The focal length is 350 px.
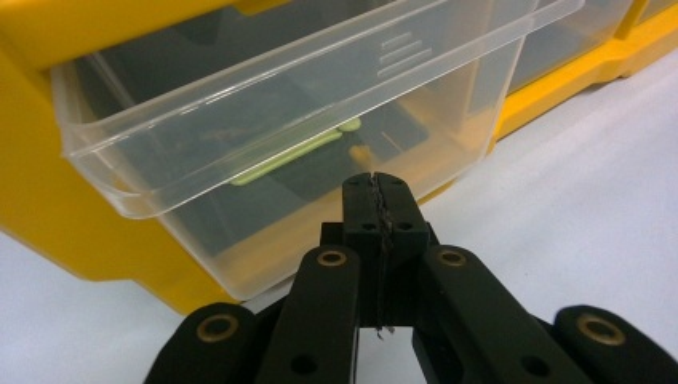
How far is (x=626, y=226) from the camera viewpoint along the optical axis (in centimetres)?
14.8

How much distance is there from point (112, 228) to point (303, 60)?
0.196ft

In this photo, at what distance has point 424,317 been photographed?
7.6cm

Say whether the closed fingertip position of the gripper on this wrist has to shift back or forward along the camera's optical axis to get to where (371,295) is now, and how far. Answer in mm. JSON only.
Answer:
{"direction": "back", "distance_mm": 33}

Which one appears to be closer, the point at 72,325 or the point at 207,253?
the point at 207,253

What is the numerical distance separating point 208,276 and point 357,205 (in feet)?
0.19

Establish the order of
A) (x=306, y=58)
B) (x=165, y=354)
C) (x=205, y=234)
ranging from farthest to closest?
(x=205, y=234), (x=306, y=58), (x=165, y=354)

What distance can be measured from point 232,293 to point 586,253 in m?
0.14

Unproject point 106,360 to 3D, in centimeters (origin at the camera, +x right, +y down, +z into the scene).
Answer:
(-9.1, 6.6, 13.5)

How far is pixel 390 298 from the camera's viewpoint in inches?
3.18

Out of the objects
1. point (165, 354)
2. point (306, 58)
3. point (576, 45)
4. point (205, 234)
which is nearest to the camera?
point (165, 354)

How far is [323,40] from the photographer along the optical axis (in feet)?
0.26

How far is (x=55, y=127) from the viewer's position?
0.202 ft

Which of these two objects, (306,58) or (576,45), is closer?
(306,58)

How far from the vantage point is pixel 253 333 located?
58 millimetres

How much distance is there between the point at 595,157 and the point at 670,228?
0.04m

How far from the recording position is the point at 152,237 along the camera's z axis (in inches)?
3.57

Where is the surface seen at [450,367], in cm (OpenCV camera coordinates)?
(2.1, 3.3, 6.5)

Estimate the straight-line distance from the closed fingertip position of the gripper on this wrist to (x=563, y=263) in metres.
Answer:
0.09

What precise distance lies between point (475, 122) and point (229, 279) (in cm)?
11.6

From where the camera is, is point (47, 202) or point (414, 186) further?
point (414, 186)

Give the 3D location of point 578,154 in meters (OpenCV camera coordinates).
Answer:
(0.121, -0.019, 0.174)

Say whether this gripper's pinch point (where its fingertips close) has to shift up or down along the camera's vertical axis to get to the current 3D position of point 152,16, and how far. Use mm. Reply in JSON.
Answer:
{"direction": "up", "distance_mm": 40}

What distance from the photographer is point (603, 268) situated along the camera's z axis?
5.43 inches

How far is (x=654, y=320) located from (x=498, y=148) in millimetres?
95

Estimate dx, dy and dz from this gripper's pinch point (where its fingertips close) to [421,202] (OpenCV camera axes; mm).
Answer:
(30, -3, 52)

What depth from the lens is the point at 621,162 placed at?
168 millimetres
